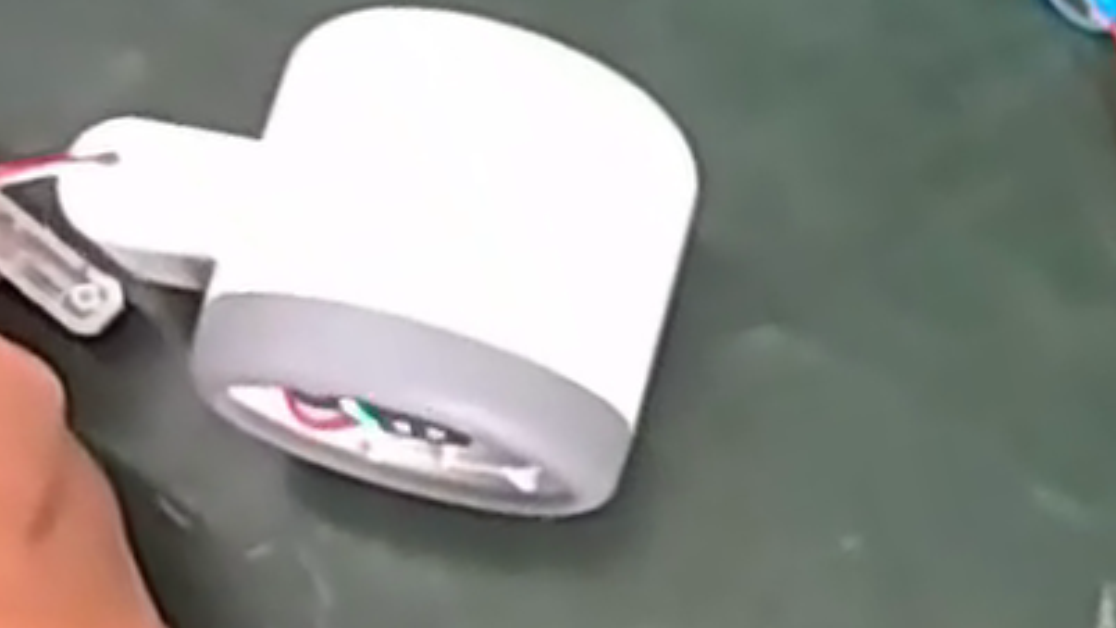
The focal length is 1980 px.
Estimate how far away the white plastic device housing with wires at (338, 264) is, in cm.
27.3
